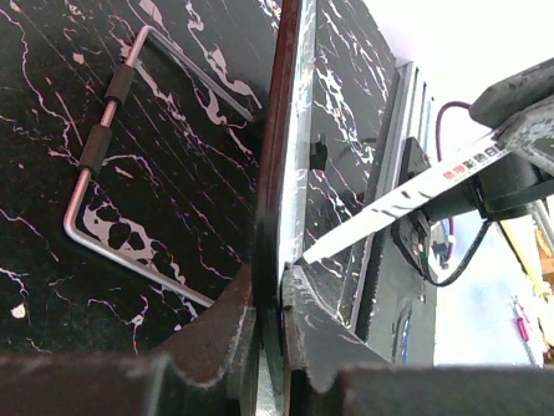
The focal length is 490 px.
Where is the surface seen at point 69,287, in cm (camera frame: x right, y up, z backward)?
(-9.1, -3.5, -21.0)

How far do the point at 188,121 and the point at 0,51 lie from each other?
11.4 cm

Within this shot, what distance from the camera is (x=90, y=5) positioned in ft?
0.891

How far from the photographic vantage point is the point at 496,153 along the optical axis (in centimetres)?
18.0

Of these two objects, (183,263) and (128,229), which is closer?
(128,229)

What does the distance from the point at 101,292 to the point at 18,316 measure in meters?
0.039

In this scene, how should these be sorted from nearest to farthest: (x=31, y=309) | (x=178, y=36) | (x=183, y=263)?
(x=31, y=309)
(x=183, y=263)
(x=178, y=36)

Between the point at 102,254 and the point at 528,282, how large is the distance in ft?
3.278

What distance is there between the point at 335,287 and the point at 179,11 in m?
0.239

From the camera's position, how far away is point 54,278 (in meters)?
0.206

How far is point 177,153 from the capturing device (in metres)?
0.290

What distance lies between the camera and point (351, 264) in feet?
1.405

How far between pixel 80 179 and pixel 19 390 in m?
0.213

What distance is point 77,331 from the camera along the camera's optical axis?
8.15 inches

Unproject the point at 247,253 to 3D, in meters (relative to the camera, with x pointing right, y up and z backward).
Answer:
(-0.019, -0.030, -0.315)

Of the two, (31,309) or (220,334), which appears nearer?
(220,334)

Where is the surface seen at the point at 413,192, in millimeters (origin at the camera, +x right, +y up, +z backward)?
(51, 6, -183)

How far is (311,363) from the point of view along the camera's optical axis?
0.078m

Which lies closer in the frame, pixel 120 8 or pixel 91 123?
pixel 91 123

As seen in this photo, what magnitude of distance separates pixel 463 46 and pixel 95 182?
681 millimetres

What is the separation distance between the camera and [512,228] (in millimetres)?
969

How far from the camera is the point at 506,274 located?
86.5 cm

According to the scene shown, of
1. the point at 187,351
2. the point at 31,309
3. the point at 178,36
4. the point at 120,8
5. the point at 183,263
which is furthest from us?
the point at 178,36
